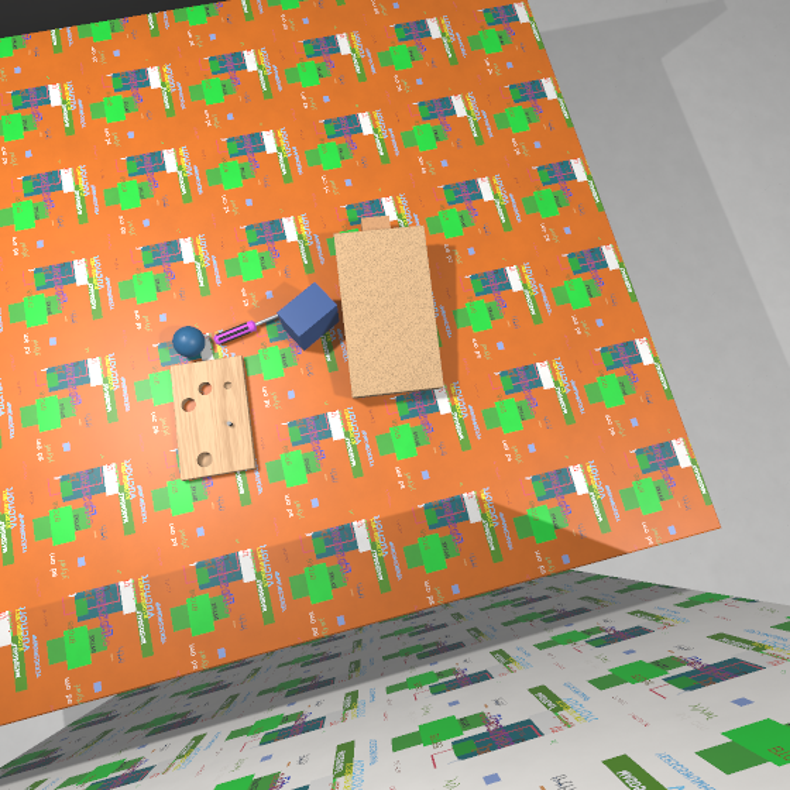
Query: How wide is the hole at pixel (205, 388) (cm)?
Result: 2 centimetres
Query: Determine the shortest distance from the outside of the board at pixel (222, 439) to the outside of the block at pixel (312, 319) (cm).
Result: 7 centimetres
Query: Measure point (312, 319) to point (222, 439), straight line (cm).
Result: 20 centimetres
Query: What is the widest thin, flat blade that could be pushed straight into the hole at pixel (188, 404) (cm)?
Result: 2 centimetres
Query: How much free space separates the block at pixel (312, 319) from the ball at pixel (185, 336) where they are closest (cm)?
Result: 11 centimetres
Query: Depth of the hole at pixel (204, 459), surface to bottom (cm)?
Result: 1 centimetre
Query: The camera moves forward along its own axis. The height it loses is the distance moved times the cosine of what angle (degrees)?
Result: 14°
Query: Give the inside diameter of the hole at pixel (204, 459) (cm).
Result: 2 centimetres
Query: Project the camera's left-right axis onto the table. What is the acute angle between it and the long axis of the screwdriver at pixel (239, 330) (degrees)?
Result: 25°
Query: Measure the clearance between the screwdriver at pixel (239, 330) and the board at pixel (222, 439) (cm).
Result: 2 centimetres
